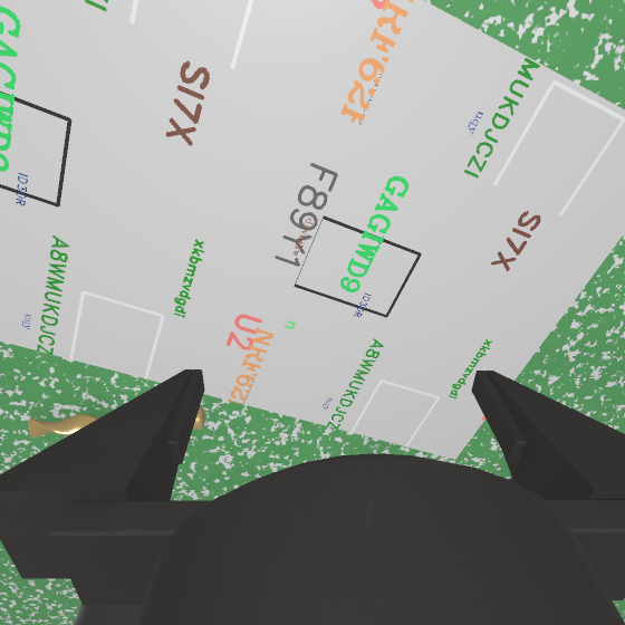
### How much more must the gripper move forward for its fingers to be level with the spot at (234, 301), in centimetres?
Around 10.3 cm.

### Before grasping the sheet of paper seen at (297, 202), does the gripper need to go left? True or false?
True.

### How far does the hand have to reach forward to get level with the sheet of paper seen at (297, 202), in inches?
Around 4.2 in.

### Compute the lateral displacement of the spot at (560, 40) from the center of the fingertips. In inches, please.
Right 3.7 in.

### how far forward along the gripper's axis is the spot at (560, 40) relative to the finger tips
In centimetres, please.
Around 11.4 cm.

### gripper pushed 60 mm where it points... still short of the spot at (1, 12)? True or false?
True.

